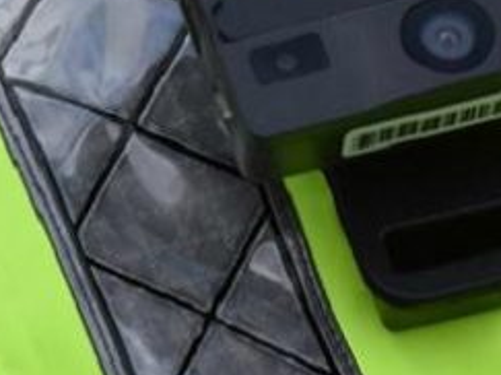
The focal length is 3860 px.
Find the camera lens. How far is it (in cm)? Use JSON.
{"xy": [448, 33], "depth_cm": 76.3}
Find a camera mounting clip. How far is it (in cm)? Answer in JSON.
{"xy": [419, 186], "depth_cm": 77.9}
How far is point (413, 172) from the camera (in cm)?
78.0
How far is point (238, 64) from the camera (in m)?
0.757
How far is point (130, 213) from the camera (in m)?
0.779
